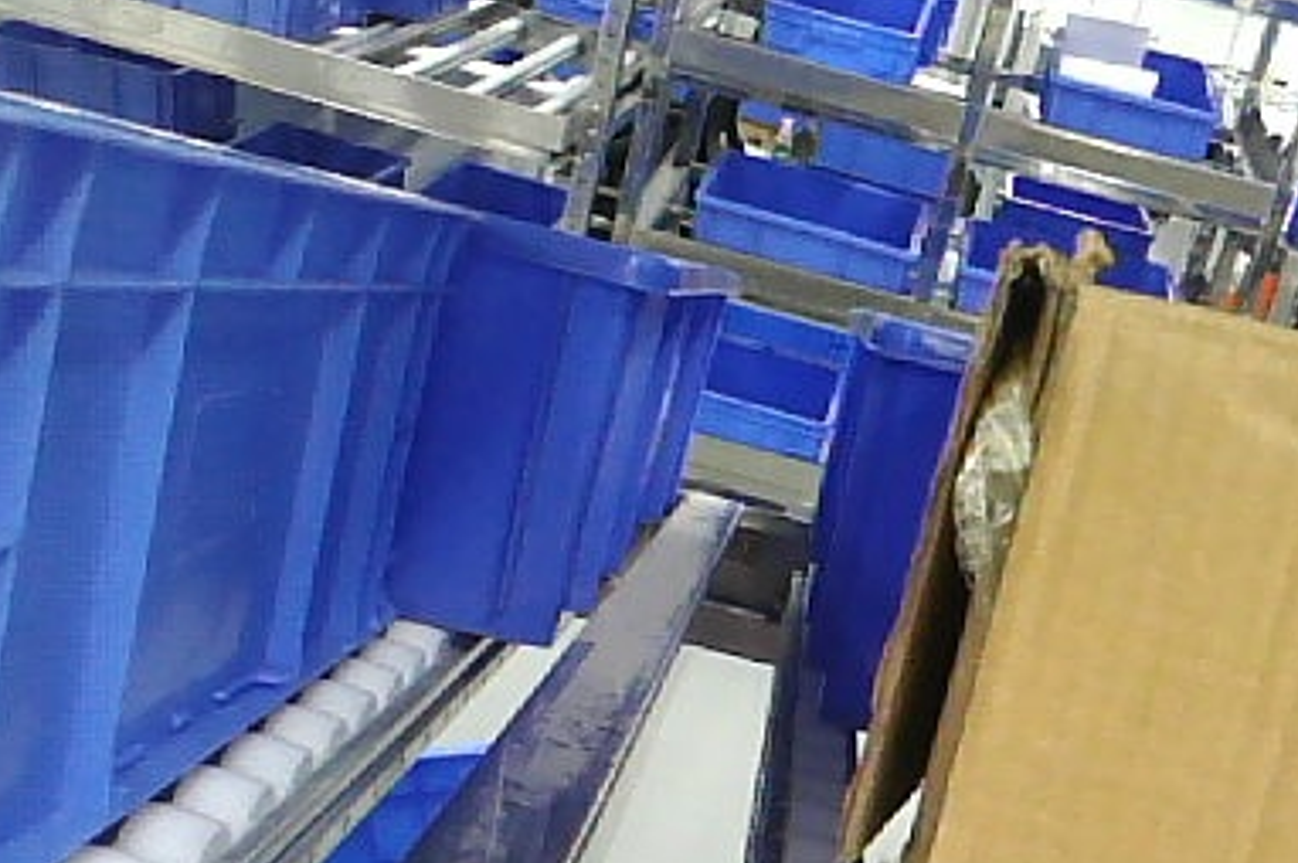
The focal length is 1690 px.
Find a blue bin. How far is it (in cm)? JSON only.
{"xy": [908, 368], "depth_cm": 65.3}
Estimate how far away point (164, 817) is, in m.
0.433
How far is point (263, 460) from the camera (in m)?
0.466
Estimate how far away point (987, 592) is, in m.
0.359
